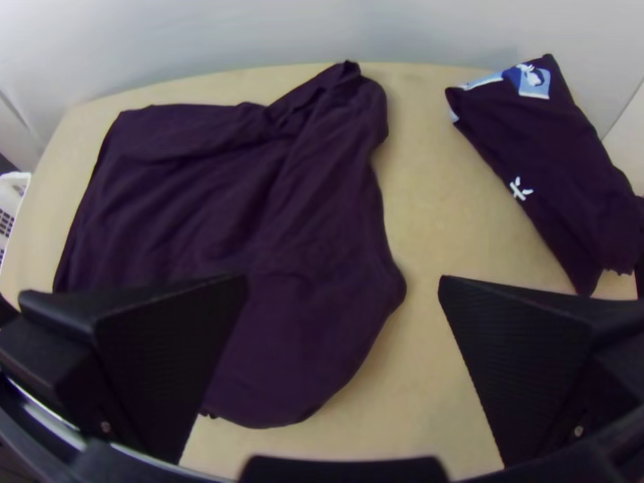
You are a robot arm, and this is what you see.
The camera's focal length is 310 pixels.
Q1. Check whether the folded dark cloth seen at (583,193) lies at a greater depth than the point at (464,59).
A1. No.

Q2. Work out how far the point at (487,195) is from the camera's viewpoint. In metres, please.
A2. Its depth is about 0.323 m.

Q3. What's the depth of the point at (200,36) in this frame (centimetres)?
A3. The camera is 44.4 cm from the point at (200,36).

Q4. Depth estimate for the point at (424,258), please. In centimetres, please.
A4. It's roughly 31.2 cm from the lens.

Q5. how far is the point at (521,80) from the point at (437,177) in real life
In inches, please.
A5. It's about 6.6 in.

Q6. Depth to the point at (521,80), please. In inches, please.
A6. 10.8 in.

